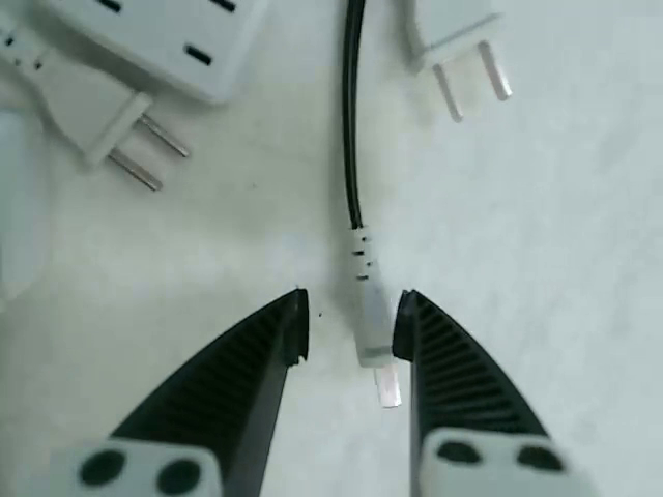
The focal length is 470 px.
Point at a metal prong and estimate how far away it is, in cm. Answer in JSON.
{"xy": [384, 390], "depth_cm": 15.2}
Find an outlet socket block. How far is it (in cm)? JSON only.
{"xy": [172, 30], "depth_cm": 10.6}
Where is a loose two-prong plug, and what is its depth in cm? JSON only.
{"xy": [370, 311], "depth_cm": 14.5}
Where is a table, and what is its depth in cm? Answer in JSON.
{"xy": [539, 260], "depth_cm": 14.7}
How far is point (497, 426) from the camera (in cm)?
8.4
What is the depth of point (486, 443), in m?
0.078
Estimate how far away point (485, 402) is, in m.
0.090
